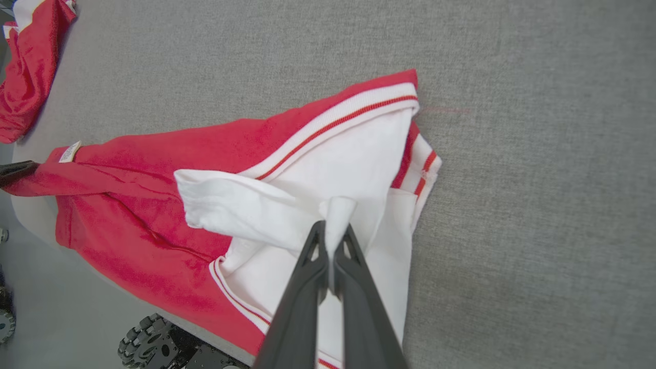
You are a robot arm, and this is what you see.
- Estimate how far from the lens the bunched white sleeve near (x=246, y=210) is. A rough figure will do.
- 5 inches
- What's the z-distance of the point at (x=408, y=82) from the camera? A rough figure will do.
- 5 inches
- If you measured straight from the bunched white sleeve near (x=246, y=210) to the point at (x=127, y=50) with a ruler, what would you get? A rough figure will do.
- 11 inches
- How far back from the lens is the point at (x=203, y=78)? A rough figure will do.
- 8 inches
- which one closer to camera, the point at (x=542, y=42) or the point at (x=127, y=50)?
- The point at (x=542, y=42)
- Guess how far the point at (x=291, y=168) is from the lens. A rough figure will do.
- 6 inches
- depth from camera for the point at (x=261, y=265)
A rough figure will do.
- 7 inches
